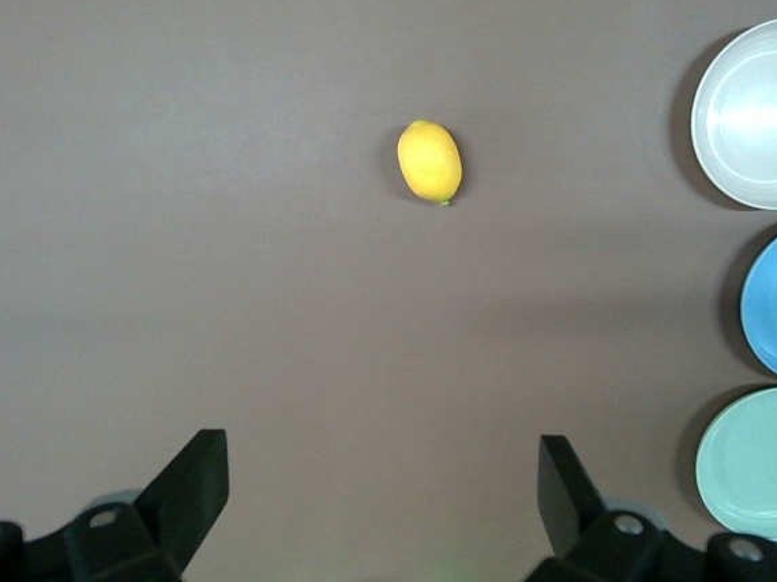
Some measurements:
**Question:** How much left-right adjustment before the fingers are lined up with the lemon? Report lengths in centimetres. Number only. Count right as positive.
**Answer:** 2.2

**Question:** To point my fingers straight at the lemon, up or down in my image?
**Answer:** up

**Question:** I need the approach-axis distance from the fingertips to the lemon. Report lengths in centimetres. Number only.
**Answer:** 38.1

